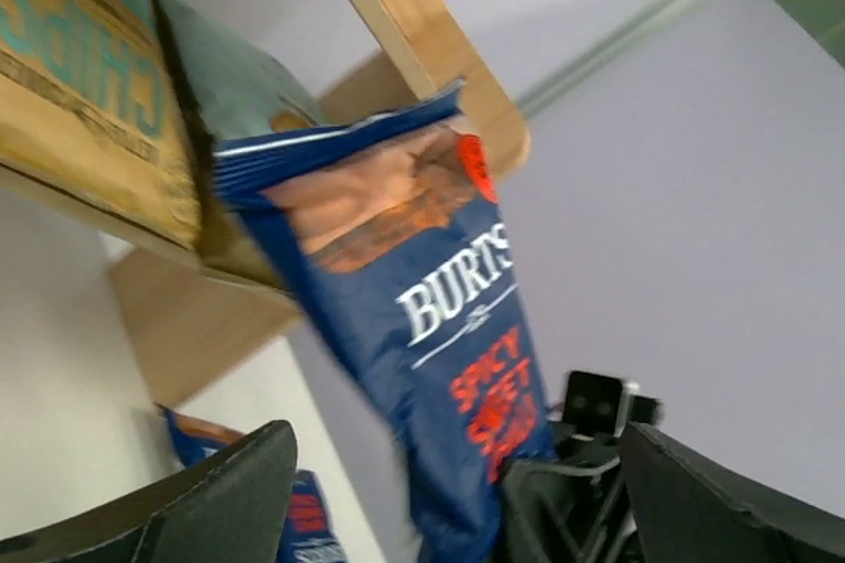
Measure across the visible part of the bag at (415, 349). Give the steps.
Real size ≈ 17.5 cm
Endpoints: (332, 127), (489, 548)
Size in the image = √((489 − 332)² + (548 − 127)²) = 449 px
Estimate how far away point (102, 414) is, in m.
0.562
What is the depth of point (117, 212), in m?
0.360
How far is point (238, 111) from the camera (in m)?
0.448
